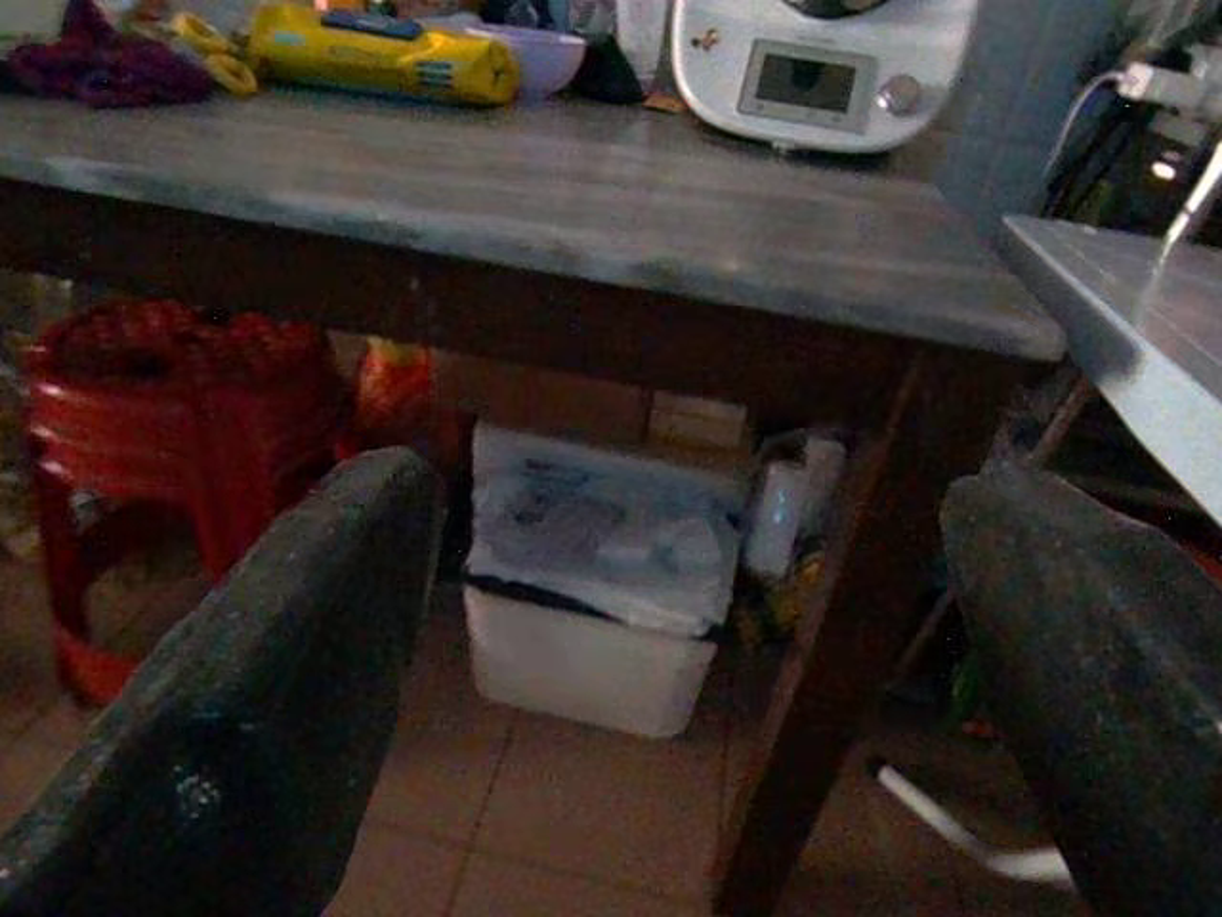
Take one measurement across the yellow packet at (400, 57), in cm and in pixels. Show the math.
Physical size: about 25.5 cm
Edges: (246, 36), (520, 75)
Size in the image = sqrt((520 - 246)^2 + (75 - 36)^2) = 277 px
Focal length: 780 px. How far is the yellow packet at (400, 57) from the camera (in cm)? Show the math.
Distance = focal length * physical size / size in the image = 780 * 25.5 / 277 = 71.8 cm
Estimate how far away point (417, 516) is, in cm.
9.1
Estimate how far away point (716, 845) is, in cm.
88.7
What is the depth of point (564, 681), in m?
0.96
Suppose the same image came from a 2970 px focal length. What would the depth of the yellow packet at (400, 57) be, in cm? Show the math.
Distance = focal length * physical size / size in the image = 2970 * 25.5 / 277 = 273.4 cm
